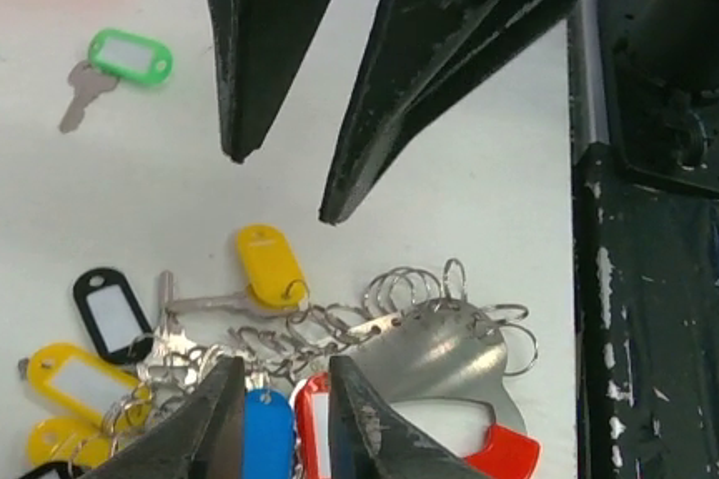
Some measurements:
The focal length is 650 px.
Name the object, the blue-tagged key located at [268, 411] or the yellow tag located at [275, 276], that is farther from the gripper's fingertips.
the yellow tag

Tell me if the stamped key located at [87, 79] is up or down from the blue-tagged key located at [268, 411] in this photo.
up

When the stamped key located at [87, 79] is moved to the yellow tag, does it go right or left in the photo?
right

